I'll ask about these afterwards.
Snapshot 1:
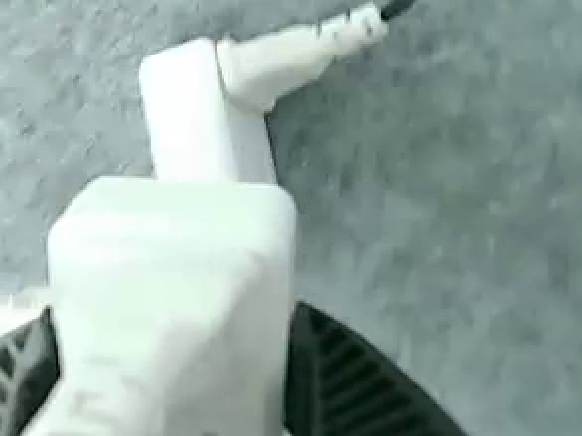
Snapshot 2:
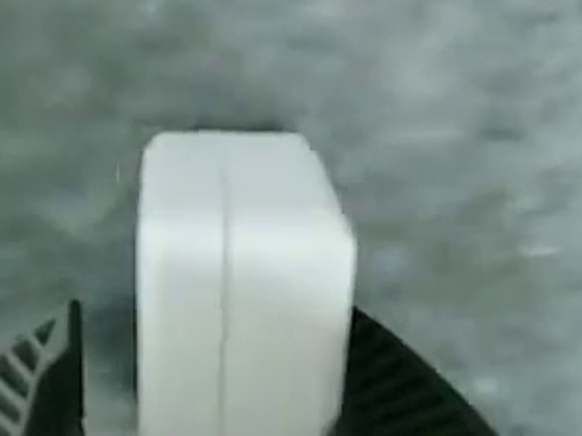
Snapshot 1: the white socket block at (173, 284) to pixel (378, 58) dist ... 9.1cm
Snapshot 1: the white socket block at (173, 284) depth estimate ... 11.2cm
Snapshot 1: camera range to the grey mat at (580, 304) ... 18.2cm
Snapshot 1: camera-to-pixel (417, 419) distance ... 10.3cm
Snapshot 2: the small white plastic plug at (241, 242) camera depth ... 9.9cm
